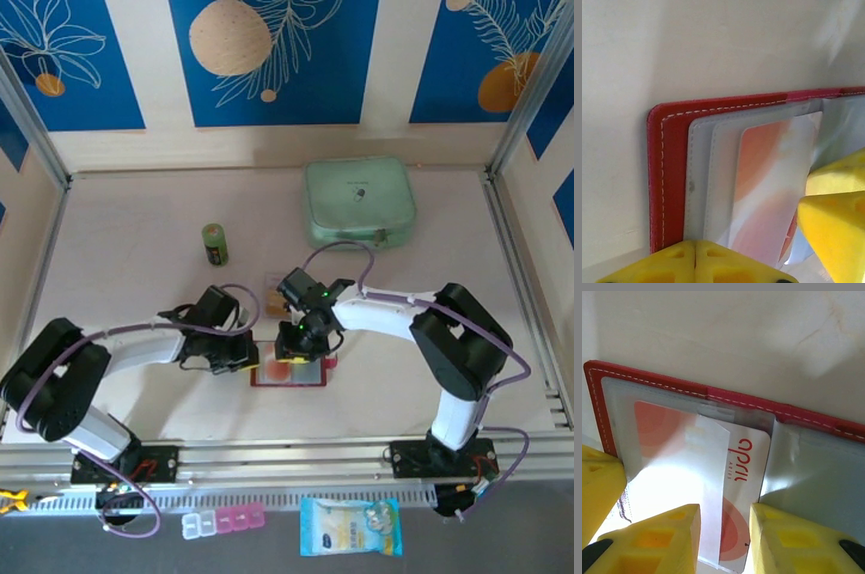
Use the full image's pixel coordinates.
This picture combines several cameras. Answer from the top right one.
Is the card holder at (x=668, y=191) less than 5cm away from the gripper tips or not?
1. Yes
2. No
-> 1
